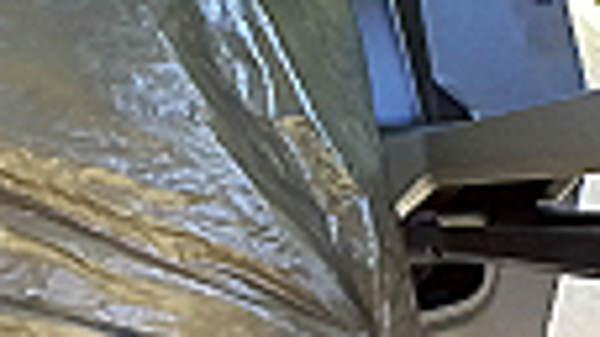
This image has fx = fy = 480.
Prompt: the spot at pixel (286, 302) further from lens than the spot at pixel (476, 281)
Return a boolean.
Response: false

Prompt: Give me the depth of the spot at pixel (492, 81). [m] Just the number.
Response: 0.571

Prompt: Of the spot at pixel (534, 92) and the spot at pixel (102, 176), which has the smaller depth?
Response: spot at pixel (102, 176)

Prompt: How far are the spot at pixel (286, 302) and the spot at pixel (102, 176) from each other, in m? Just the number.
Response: 0.060

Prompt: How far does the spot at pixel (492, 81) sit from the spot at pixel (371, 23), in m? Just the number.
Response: 0.161

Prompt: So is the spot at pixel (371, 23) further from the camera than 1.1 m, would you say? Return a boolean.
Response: false

